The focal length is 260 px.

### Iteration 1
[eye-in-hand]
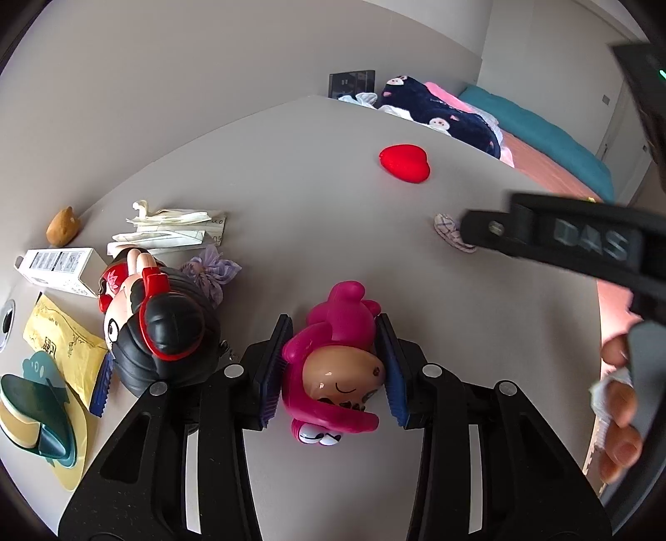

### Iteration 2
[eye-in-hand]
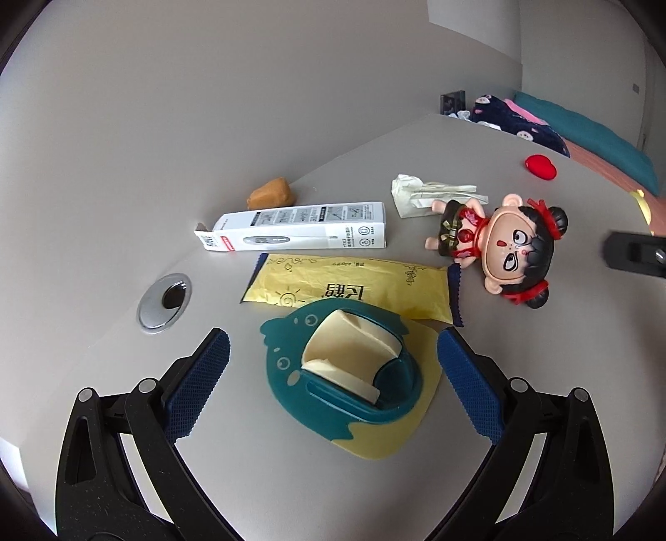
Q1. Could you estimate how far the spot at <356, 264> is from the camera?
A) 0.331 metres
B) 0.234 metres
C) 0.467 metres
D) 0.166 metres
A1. D)

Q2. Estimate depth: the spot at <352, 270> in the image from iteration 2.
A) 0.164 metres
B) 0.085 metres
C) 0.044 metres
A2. A)

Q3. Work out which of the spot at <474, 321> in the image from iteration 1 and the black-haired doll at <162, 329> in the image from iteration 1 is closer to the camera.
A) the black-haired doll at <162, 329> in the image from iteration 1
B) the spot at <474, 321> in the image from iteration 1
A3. A)

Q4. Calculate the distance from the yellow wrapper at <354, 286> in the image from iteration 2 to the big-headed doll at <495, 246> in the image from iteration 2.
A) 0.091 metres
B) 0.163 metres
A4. A)

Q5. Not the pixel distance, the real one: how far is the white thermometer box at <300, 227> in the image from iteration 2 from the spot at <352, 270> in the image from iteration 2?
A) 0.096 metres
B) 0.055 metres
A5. B)

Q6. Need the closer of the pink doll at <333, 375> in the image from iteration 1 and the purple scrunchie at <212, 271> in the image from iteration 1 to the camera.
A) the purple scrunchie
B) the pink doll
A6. B)

